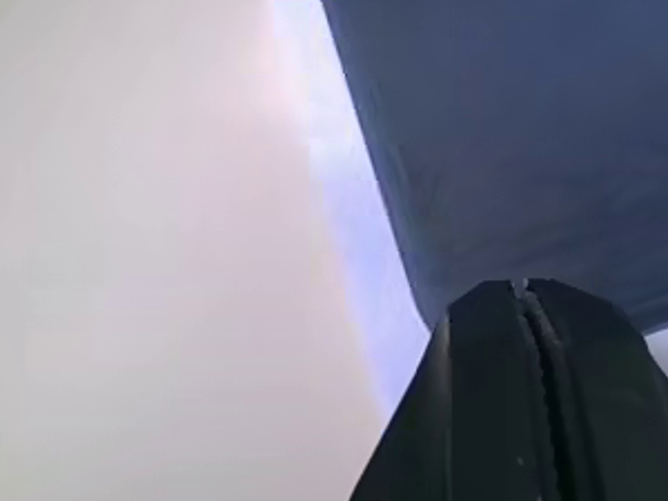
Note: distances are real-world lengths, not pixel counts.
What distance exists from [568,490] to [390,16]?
0.252 feet

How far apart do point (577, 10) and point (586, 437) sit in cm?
6.7

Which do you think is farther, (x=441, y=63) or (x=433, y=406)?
(x=441, y=63)

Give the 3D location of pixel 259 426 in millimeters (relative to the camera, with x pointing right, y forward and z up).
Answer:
(-11, 133, -26)

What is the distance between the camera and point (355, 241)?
10.9 cm

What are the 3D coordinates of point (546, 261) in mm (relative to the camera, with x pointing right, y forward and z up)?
(25, 101, -1)

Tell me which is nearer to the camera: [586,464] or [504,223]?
[586,464]

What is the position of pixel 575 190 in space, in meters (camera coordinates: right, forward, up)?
(0.029, 0.103, 0.007)

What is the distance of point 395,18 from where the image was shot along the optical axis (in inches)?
4.73

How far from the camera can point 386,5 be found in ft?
0.40

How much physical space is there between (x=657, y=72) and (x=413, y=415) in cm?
5.9

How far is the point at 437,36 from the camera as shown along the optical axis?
0.12 metres

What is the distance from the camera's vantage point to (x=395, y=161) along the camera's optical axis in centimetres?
11.2

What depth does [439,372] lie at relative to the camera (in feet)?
0.25

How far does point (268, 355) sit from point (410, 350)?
3.9 cm

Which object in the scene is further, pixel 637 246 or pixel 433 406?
pixel 637 246

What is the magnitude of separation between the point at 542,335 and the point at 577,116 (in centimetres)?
3.7

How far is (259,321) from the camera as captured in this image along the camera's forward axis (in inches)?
5.50

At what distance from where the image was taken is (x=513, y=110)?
11.0cm

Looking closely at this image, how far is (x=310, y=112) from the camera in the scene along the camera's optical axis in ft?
0.39

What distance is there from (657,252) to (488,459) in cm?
4.4
